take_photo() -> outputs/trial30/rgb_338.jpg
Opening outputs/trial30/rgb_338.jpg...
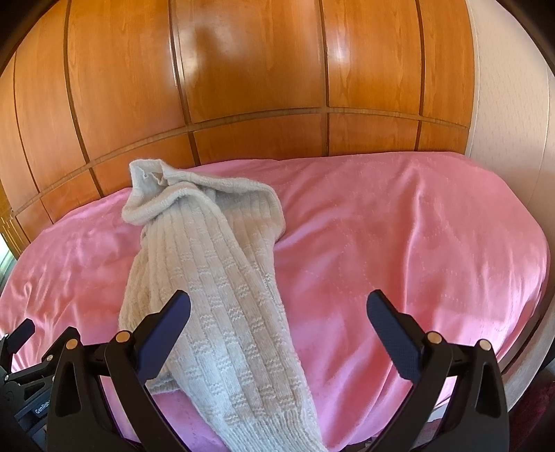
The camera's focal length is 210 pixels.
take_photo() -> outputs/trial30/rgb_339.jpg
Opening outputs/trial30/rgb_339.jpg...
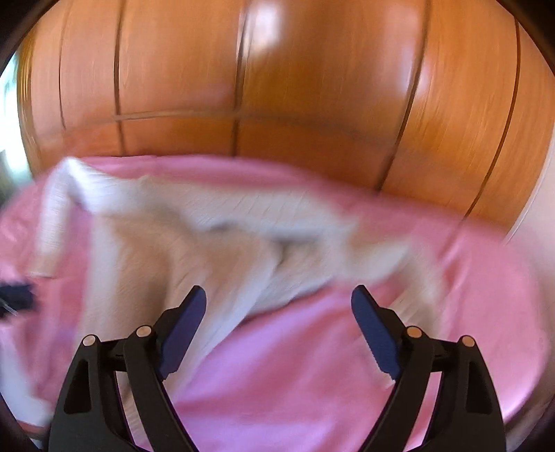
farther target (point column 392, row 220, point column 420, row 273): point column 392, row 220
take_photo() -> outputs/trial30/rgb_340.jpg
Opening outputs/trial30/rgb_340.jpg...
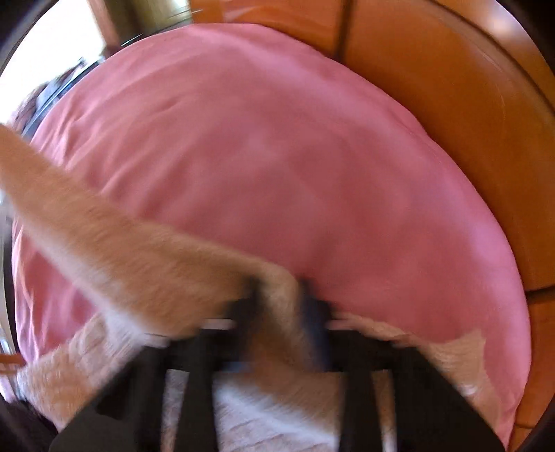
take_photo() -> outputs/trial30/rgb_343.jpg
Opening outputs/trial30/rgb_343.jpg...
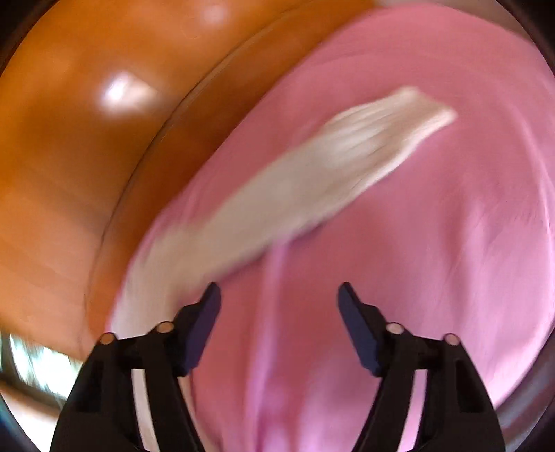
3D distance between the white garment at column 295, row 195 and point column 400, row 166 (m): 0.100
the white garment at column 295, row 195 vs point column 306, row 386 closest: point column 306, row 386
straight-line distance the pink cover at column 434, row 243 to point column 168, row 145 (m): 0.497
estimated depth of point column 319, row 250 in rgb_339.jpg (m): 0.311
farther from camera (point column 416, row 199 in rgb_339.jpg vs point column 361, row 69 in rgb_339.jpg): point column 416, row 199 in rgb_339.jpg
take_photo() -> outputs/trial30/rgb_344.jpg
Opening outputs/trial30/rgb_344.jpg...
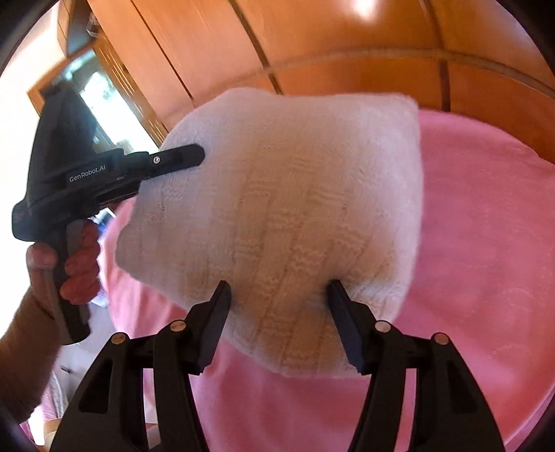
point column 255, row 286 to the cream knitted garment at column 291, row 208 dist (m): 0.048
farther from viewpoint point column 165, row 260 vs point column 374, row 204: point column 165, row 260
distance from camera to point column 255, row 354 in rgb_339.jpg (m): 0.196
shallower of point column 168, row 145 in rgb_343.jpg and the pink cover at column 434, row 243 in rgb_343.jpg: pink cover at column 434, row 243 in rgb_343.jpg
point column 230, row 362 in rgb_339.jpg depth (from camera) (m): 0.187
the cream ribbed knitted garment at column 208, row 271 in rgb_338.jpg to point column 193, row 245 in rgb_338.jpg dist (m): 0.043
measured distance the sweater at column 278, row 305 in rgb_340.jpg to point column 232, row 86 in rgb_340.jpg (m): 0.165
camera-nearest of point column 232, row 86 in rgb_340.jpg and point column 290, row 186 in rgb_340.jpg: point column 290, row 186 in rgb_340.jpg
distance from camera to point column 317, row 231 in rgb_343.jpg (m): 0.168
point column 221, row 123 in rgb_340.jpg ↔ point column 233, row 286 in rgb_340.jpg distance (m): 0.106
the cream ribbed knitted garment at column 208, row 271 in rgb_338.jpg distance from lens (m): 0.220
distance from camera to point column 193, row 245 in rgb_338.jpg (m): 0.242
